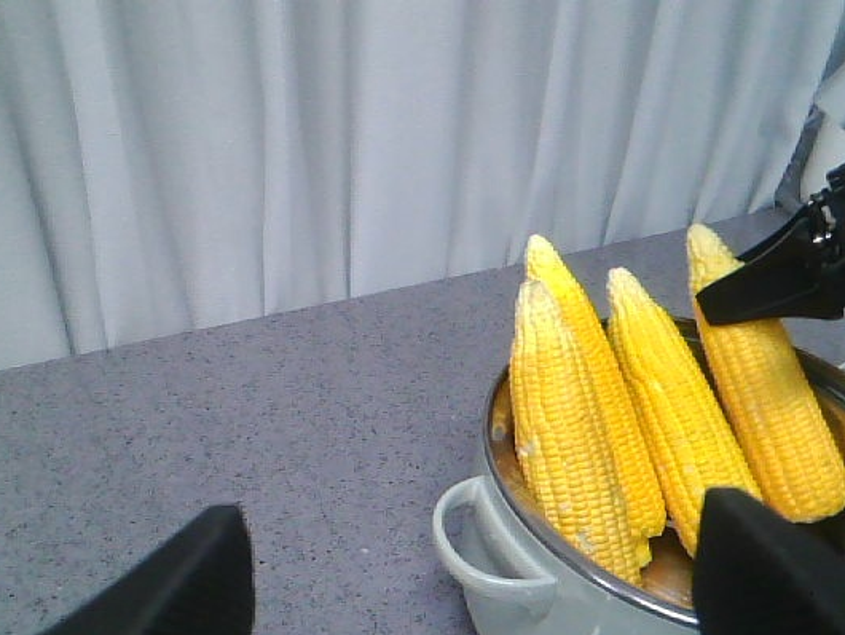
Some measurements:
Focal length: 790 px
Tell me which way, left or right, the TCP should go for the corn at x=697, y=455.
right
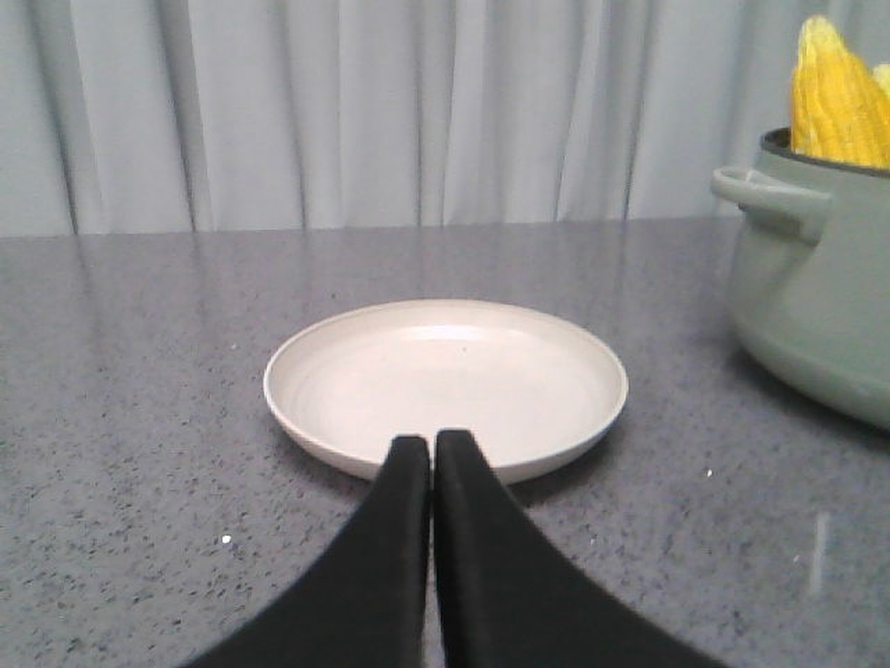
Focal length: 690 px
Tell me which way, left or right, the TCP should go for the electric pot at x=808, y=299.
right
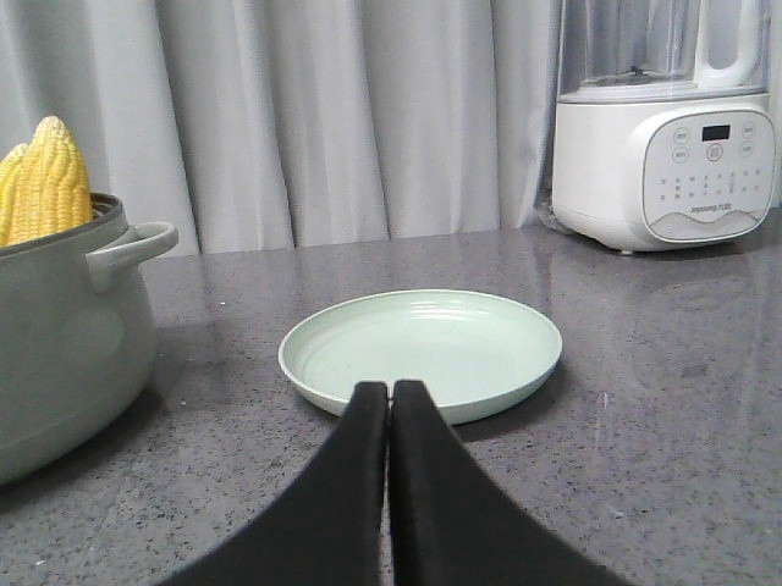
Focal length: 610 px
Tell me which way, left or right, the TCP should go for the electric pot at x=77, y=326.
left
